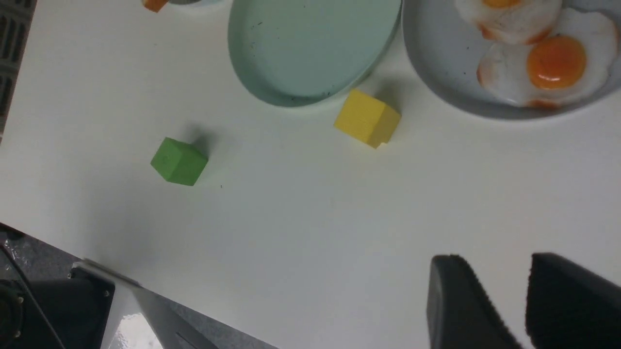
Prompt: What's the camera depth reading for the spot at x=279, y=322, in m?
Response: 0.398 meters

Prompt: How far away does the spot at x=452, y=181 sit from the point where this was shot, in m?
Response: 0.337 meters

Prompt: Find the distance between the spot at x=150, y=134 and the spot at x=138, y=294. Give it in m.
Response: 0.184 meters

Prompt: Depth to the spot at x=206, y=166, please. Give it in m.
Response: 0.467 meters

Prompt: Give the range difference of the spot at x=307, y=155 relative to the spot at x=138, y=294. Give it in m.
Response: -0.086 meters

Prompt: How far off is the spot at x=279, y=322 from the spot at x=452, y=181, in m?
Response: 0.197 meters

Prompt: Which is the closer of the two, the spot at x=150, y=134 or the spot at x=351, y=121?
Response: The spot at x=351, y=121

